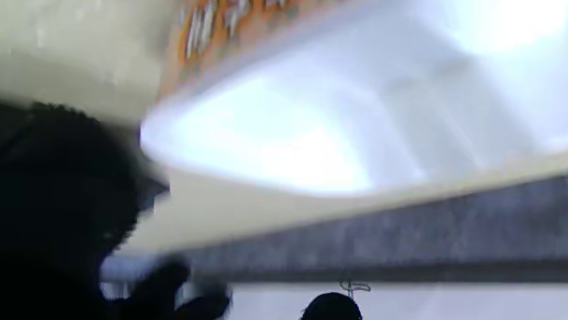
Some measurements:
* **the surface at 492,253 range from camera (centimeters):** 40.3
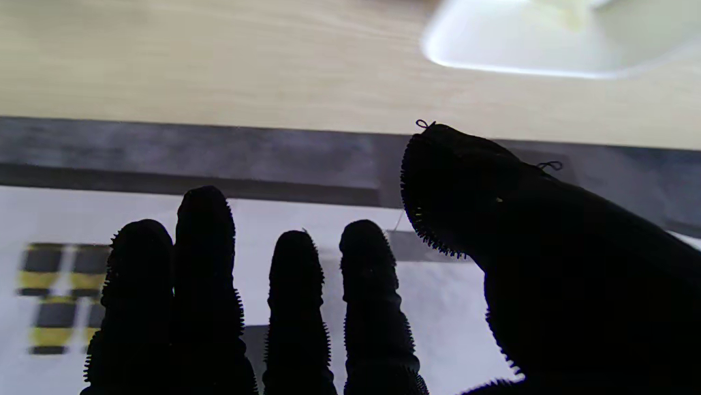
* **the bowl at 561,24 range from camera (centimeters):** 26.7
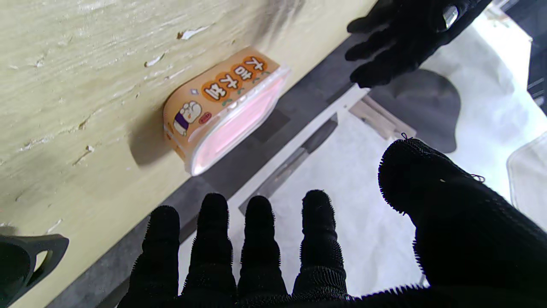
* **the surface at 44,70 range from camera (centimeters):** 11.5
